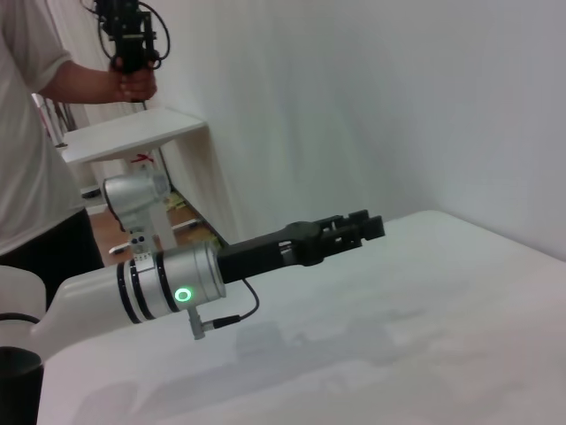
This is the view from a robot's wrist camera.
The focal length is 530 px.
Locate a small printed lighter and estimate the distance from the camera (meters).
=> I don't see a small printed lighter.
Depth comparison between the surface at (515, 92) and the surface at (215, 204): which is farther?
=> Of the surface at (515, 92) and the surface at (215, 204), the camera is farther from the surface at (215, 204).
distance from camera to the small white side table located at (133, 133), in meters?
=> The z-distance from the camera to the small white side table located at (133, 133) is 2.00 m.
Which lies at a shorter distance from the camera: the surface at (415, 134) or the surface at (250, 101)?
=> Between the surface at (415, 134) and the surface at (250, 101), the one that comes first in depth is the surface at (415, 134).
